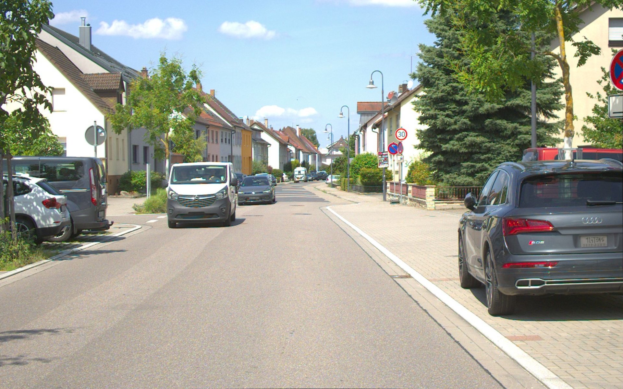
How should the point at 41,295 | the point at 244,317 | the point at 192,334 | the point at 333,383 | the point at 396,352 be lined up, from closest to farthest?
the point at 333,383, the point at 396,352, the point at 192,334, the point at 244,317, the point at 41,295

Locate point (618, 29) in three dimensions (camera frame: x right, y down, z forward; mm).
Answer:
(14054, -7304, 50559)

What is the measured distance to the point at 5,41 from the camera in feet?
61.2

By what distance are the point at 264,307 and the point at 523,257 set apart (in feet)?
10.7

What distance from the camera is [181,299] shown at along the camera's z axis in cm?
1349

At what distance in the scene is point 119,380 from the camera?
814cm

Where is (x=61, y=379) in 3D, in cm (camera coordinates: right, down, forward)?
(-184, 139, 825)

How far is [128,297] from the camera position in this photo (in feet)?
45.6

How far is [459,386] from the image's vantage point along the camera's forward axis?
26.3 feet

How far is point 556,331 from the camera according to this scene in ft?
35.1

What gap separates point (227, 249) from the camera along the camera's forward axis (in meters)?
22.5

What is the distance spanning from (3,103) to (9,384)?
41.1 feet

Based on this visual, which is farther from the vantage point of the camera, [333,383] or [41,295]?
[41,295]

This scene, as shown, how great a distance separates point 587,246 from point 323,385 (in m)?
4.04

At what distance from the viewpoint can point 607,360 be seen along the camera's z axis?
9010 mm

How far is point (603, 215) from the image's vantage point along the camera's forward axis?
10933mm

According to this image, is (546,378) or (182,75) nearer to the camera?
(546,378)

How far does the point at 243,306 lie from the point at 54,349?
11.3 feet

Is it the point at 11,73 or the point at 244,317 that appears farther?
the point at 11,73

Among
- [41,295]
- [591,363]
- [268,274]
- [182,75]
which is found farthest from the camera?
[182,75]

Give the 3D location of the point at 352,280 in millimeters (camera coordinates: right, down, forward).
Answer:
(618, 1290, 16025)

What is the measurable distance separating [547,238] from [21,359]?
5.16 m

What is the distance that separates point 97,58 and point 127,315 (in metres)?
66.9
